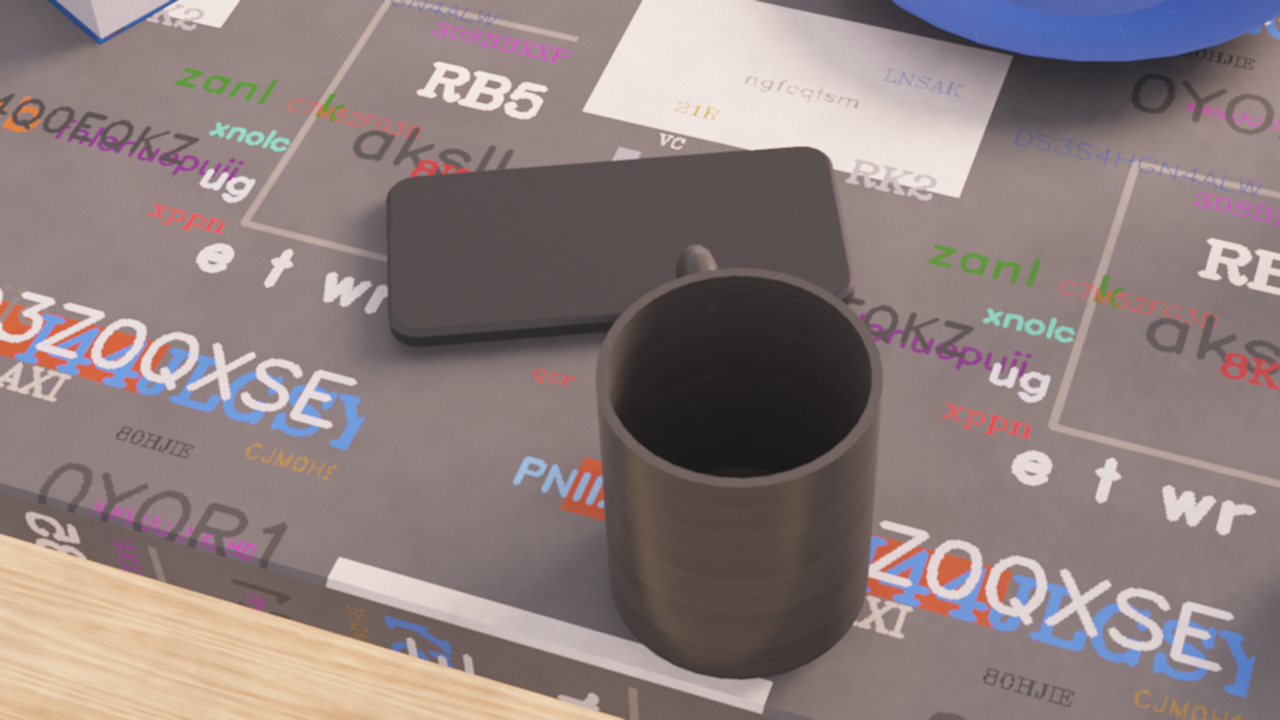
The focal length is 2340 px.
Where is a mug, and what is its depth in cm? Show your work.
Location: (738, 414)
Endpoints: (717, 677), (747, 269)
Span in pixels = sqrt((747 - 717)**2 + (677 - 269)**2) = 409 px
Physical span ~ 12.1 cm
Depth = focal length * physical span / span in pixels = 2340 * 12.1 / 409 = 69.2 cm
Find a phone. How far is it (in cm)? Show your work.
Location: (599, 238)
Endpoints: (387, 263), (844, 227)
Span in pixels = sqrt((844 - 387)**2 + (263 - 227)**2) = 458 px
Physical span ~ 15.6 cm
Depth = focal length * physical span / span in pixels = 2340 * 15.6 / 458 = 79.7 cm
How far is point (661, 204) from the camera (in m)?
0.81
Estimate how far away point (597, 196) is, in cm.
81.3
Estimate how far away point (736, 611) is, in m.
0.67
